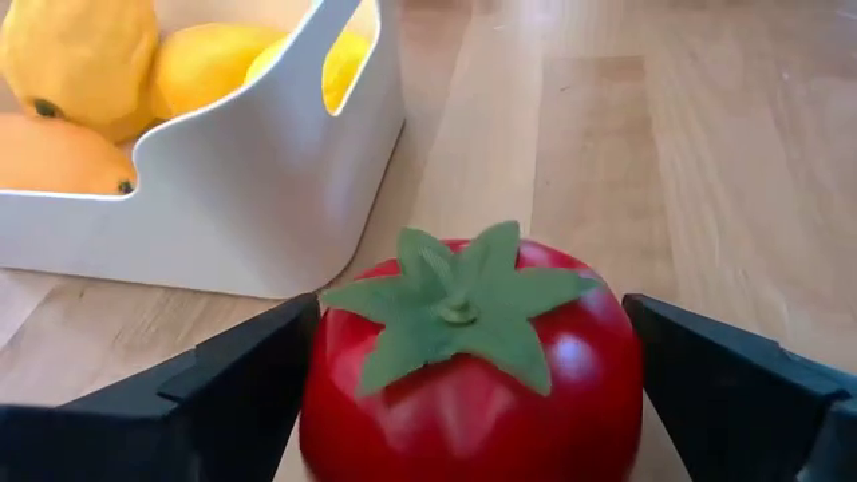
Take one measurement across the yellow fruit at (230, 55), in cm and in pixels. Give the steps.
Actual span ≈ 5.3 cm
Opposite edges: (152, 82), (274, 41)
Apparent span = √((274 - 152)² + (82 - 41)²) = 129 px
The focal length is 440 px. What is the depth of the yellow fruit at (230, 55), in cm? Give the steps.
Distance = focal length · actual span / apparent span = 440 · 5.3 / 129 = 18.1 cm
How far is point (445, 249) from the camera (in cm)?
8.7
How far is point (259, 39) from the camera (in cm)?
18.5
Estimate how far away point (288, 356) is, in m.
0.089
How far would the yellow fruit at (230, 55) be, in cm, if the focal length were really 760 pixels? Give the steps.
Distance = focal length · actual span / apparent span = 760 · 5.3 / 129 = 31.2 cm
